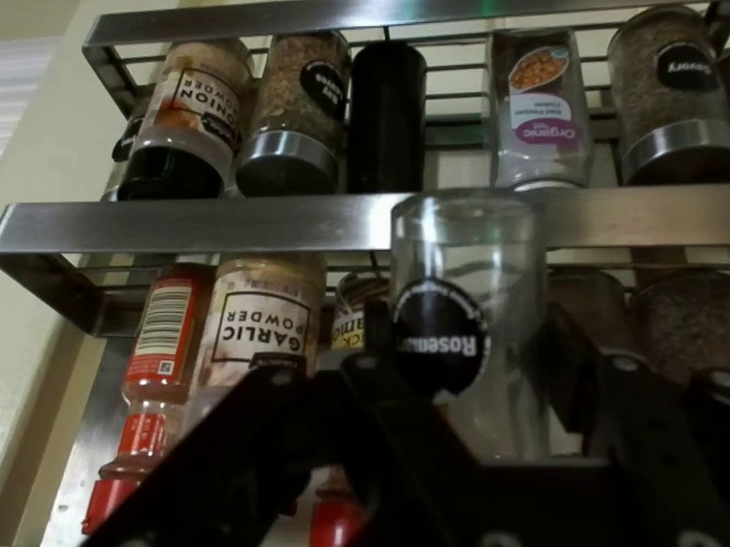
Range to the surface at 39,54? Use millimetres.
~560 mm
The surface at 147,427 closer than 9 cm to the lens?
nope
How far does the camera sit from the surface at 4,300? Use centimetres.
~28.5 cm
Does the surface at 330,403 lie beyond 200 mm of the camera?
nope
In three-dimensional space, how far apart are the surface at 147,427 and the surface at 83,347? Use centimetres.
~9.8 cm
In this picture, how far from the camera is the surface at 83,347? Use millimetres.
~286 mm
